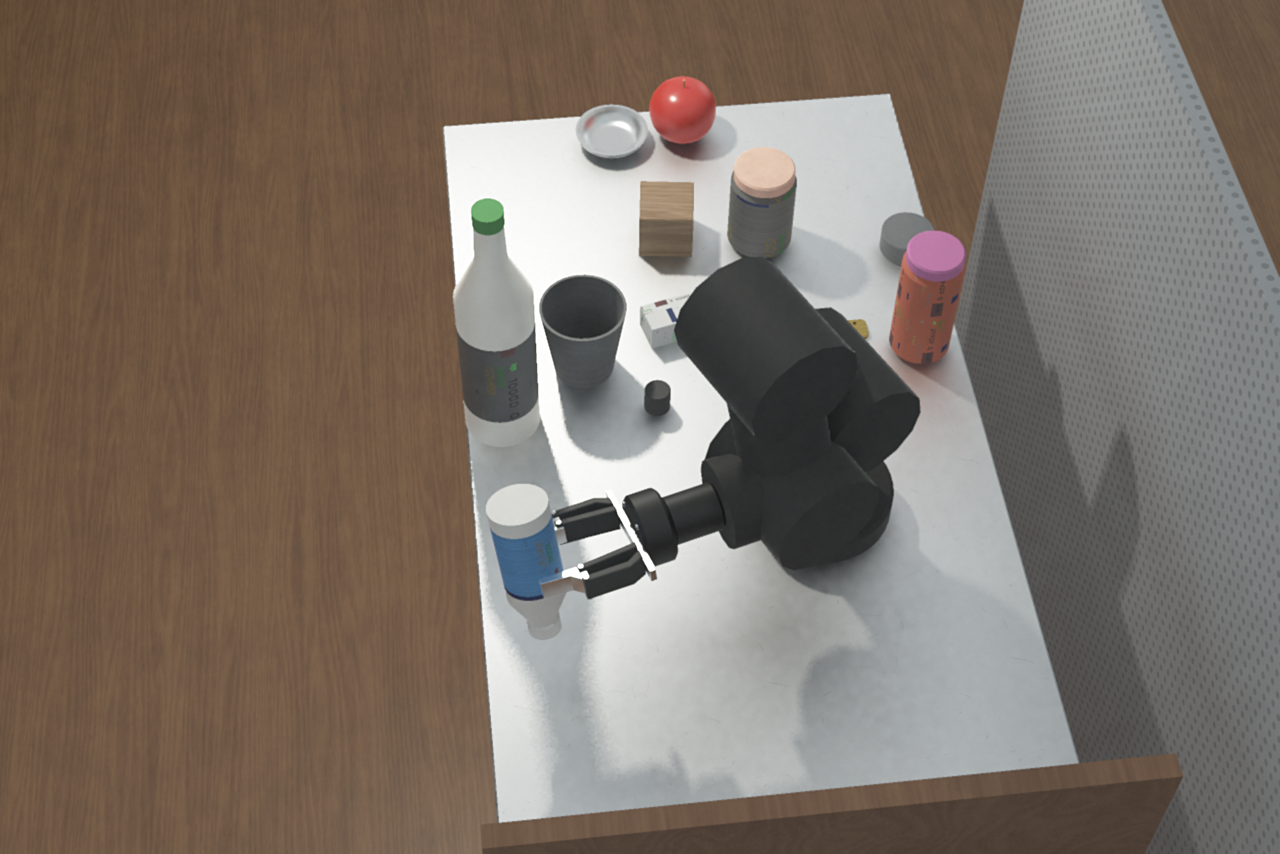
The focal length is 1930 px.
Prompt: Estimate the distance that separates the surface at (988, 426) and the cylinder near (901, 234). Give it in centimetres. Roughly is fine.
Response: 49 centimeters.

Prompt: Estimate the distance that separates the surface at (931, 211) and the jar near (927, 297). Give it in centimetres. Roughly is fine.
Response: 153 centimeters.

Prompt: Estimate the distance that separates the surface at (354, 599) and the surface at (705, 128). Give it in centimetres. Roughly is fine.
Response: 107 centimeters.

